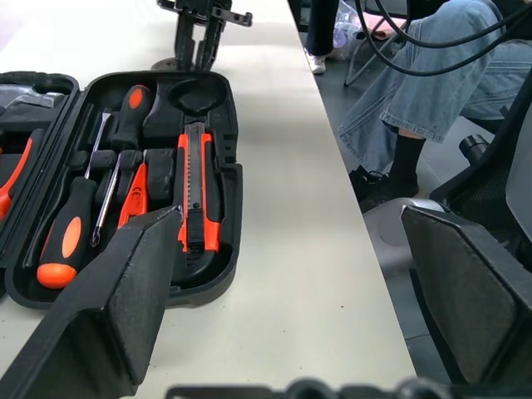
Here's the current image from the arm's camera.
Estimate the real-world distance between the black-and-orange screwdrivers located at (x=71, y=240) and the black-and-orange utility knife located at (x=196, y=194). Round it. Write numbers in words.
nine centimetres
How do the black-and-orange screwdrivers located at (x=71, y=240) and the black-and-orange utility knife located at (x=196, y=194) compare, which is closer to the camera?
the black-and-orange screwdrivers
